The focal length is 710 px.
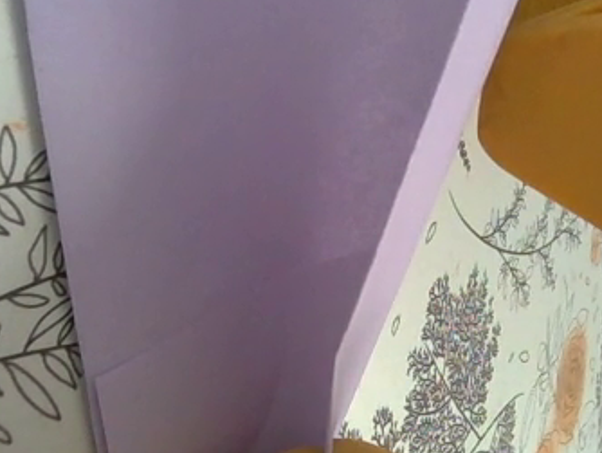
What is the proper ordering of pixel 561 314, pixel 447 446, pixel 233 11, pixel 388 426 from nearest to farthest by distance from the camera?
pixel 233 11
pixel 388 426
pixel 447 446
pixel 561 314

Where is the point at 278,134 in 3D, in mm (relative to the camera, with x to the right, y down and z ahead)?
(-2, -9, 68)

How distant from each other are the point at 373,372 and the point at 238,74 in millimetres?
72

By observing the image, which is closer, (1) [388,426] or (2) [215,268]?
(2) [215,268]

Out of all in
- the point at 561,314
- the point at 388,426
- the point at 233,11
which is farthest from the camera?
the point at 561,314

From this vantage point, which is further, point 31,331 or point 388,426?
point 388,426

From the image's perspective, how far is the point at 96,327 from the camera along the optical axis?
0.07 meters

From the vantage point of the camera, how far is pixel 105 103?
0.221 ft

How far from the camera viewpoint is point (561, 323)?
0.23 m

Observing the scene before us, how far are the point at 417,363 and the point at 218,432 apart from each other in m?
0.07

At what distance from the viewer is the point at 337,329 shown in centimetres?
7.6

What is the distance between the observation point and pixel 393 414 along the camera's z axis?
132 mm

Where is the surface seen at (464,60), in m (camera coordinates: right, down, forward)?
(0.015, -0.016, 0.066)

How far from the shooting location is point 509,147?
83 millimetres

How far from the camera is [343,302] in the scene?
0.244ft

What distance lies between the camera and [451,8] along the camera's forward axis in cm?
6.1

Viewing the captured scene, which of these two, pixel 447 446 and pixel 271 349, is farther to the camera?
pixel 447 446

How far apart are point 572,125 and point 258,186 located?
0.03 metres

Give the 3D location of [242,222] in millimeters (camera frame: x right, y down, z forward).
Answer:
(-6, 0, 73)

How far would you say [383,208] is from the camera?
6.8cm

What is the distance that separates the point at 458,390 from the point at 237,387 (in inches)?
3.50

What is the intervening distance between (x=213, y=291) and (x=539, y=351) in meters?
0.16
